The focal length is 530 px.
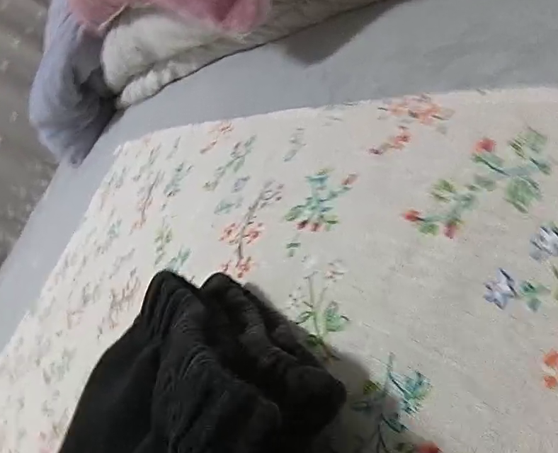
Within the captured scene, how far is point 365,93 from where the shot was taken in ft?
0.798

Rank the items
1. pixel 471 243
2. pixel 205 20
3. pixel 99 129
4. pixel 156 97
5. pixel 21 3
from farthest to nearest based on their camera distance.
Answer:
1. pixel 21 3
2. pixel 99 129
3. pixel 156 97
4. pixel 205 20
5. pixel 471 243

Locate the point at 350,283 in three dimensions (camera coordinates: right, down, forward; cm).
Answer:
(2.4, 1.9, 17.6)

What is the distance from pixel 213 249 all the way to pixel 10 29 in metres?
2.290

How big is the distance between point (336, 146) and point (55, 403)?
0.289 m

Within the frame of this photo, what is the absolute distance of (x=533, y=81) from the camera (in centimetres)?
15.7

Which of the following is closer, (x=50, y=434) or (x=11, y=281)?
(x=50, y=434)

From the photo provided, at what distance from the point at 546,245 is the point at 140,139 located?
533 mm

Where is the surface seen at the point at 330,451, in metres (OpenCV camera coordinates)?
(0.014, 0.059, 0.132)

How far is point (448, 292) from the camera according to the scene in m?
0.141

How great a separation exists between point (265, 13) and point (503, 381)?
24.6 centimetres

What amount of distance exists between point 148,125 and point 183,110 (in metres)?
0.136

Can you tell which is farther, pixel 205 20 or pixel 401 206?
pixel 205 20

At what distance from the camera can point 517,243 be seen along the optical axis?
0.426 ft

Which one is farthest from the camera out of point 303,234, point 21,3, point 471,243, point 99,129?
point 21,3

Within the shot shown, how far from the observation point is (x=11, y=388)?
1.715ft

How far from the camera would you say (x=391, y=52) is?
0.247 metres

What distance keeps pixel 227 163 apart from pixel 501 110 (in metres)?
0.204

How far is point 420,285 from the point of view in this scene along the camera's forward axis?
151mm

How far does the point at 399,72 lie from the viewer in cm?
23.0

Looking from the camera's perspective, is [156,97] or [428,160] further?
[156,97]

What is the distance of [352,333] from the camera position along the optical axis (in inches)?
6.40

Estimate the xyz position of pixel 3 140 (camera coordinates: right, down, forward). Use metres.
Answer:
(-1.191, -0.423, 2.104)
